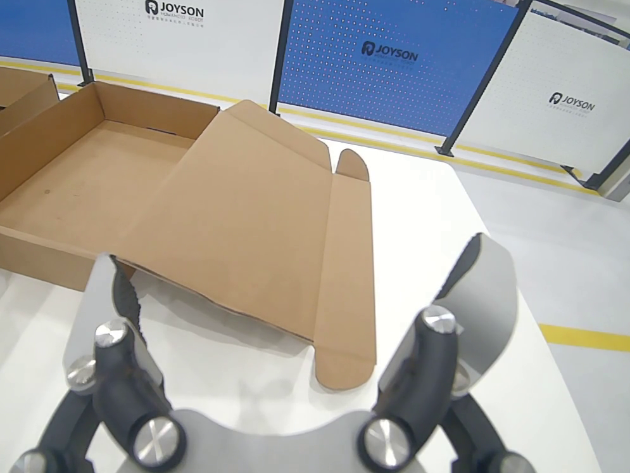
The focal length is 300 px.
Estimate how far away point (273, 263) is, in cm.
32.3
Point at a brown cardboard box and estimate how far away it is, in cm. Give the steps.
Position in the image: (232, 203)
Edges: (1, 138), (373, 275)
Size in pixels = √((373 - 1)² + (275 - 138)²) = 396 px
Actual size ≈ 48.4 cm
Depth = focal length × actual size / size in pixels = 300 × 48.4 / 396 = 36.7 cm
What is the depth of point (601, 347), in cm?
132.1
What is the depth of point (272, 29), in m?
2.027
